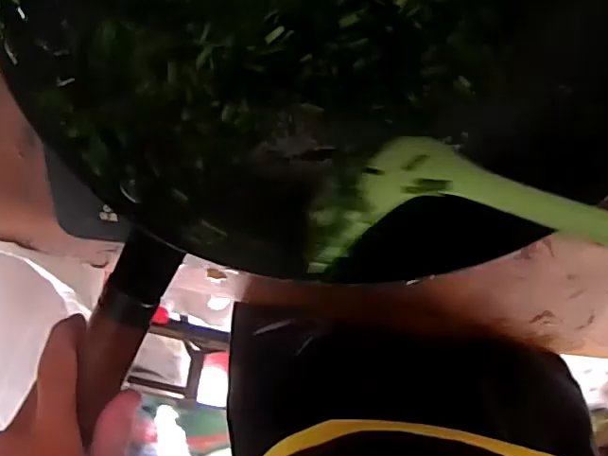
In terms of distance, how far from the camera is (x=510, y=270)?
45.7cm

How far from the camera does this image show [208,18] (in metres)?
0.25

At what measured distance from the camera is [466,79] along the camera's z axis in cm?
29.6

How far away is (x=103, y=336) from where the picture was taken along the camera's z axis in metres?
0.26

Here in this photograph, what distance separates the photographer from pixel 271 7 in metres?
0.26

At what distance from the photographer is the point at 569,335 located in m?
0.52

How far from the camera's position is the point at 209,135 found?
0.30 m

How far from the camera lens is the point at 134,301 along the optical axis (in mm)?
254
